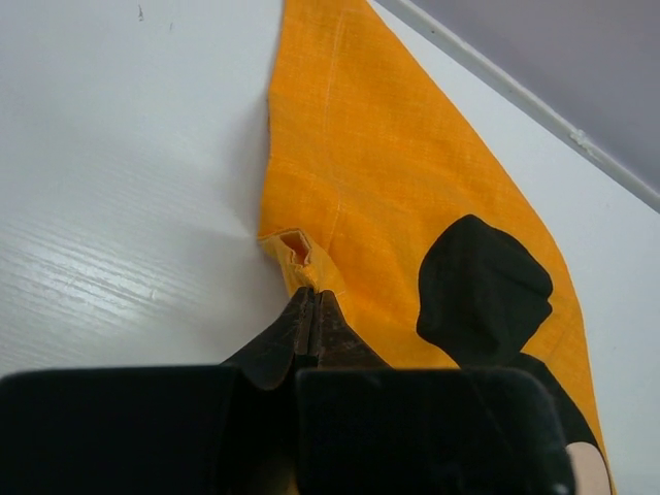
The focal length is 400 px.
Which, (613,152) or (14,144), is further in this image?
(613,152)

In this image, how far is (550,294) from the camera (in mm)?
331

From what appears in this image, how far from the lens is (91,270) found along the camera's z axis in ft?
0.75

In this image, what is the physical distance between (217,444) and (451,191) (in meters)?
0.31

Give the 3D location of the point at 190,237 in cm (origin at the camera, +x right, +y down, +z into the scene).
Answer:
(-9.0, -1.0, 25.3)

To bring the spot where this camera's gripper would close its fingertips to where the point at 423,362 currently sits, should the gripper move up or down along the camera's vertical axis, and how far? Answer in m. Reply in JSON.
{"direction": "down", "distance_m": 0.057}

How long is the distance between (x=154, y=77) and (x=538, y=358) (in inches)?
13.91

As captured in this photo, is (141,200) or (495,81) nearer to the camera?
(141,200)

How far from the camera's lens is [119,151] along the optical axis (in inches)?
9.73

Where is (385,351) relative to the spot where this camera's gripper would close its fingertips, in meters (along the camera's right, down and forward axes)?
(0.040, 0.047, 0.113)

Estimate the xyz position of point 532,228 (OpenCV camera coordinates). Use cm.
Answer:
(17.1, -2.1, 34.4)

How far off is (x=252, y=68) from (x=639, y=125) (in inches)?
15.66

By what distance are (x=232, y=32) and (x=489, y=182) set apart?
0.758 ft

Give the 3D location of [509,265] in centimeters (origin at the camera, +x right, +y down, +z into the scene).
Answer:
(13.7, 0.9, 31.2)

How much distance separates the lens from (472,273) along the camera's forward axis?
292mm

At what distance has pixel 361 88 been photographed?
320 mm

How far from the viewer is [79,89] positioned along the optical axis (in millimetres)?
244

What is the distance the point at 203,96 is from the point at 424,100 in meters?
0.17

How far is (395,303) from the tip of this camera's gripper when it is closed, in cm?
13.1

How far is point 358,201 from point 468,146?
0.12 meters

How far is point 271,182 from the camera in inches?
10.60

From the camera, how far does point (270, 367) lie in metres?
0.08

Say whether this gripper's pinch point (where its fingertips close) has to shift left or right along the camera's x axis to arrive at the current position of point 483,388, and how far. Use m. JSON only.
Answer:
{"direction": "right", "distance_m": 0.018}

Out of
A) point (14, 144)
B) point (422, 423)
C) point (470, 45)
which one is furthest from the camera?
point (470, 45)

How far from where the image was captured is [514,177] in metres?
0.39

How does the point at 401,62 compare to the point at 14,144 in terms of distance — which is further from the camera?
the point at 401,62

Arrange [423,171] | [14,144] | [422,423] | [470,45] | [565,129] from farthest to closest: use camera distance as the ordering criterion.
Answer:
[565,129], [470,45], [423,171], [14,144], [422,423]
